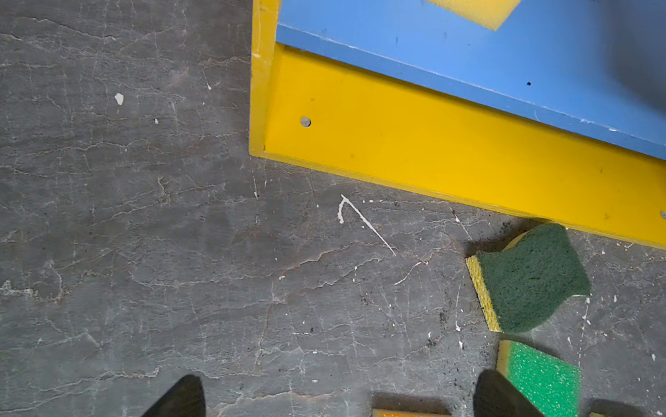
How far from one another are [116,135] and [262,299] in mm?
171

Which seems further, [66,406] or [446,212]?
[446,212]

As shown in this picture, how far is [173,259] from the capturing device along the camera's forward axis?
0.851 feet

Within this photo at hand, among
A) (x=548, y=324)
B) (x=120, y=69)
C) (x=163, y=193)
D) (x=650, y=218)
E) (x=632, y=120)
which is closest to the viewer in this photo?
(x=632, y=120)

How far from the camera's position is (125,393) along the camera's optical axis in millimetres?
229

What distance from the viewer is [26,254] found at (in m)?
0.239

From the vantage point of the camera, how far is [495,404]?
0.277 ft

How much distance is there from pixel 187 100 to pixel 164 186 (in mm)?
77

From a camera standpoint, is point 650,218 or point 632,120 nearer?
point 632,120

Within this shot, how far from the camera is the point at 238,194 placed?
28.5 cm

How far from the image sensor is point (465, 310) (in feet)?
0.994

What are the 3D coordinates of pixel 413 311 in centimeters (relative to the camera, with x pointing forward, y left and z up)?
(29.0, -6.9, -8.2)

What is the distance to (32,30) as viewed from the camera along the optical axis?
0.286 m

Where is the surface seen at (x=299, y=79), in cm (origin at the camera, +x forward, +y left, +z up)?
(31.8, 3.1, 11.4)

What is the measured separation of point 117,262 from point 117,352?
57 mm

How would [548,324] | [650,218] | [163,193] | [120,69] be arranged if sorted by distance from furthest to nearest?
1. [650,218]
2. [548,324]
3. [120,69]
4. [163,193]

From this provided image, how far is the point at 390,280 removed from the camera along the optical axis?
293 millimetres

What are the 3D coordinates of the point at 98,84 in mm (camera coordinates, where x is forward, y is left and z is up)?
(286, 195, 97)

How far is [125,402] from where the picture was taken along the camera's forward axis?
8.97 inches

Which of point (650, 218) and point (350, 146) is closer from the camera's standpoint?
point (350, 146)

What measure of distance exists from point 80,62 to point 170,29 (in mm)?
79

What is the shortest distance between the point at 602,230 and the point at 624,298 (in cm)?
6.9

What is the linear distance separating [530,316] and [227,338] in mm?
251
